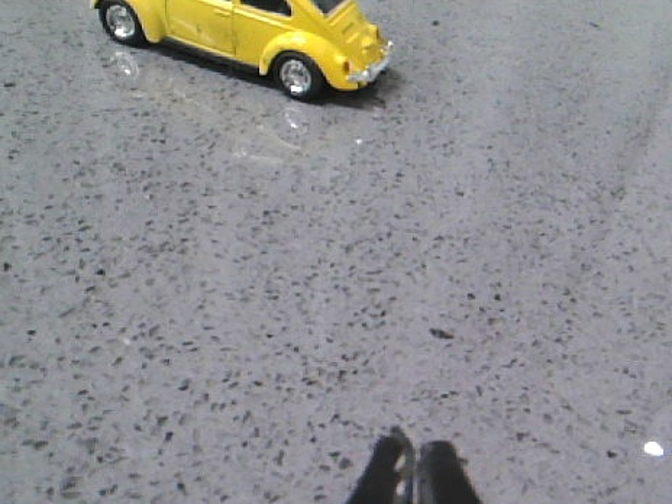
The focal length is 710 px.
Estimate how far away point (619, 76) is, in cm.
32.8
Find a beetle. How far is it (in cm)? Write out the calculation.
Pixel: (236, 19)
Endpoints: (105, 31), (381, 31)
Size in pixels = 381 - 105 = 276 px
Actual size: about 10.3 cm
Depth = focal length * actual size / size in pixels = 710 * 10.3 / 276 = 26.5 cm
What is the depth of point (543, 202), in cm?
23.7
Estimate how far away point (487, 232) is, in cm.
21.8
